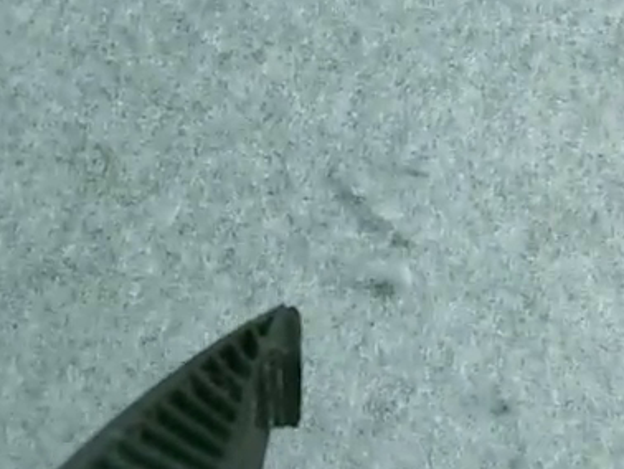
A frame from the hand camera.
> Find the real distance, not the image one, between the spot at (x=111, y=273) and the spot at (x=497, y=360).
0.132 m.
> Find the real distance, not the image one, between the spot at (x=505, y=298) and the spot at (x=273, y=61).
0.122 m.
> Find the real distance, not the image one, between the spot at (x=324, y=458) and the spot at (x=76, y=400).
0.080 m.
